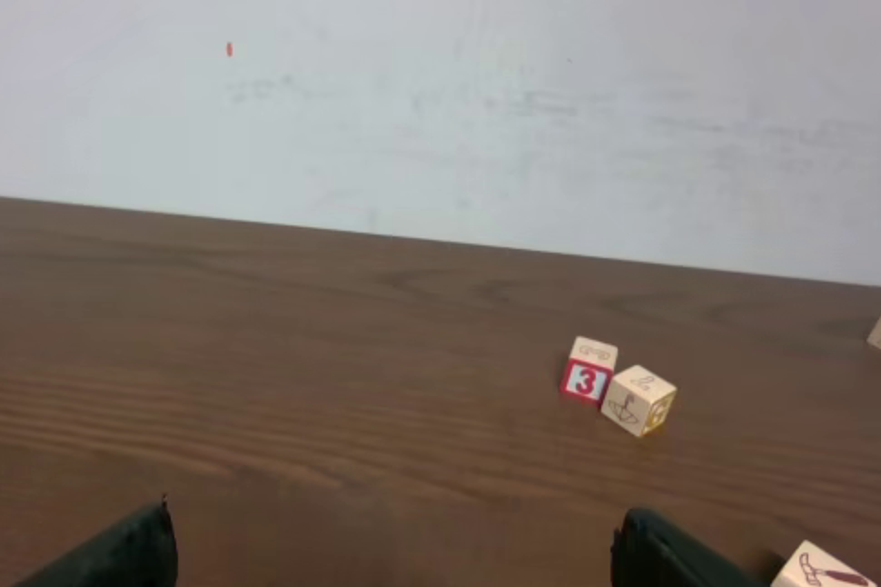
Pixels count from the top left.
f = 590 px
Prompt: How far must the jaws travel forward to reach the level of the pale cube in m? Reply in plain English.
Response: 0.235 m forward.

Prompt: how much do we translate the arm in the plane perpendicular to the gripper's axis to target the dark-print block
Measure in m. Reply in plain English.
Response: Shift 0.186 m to the right and 0.139 m down.

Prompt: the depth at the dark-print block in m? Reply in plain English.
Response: The camera is 0.253 m from the dark-print block.

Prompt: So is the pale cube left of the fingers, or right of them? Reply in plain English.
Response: I'd say right.

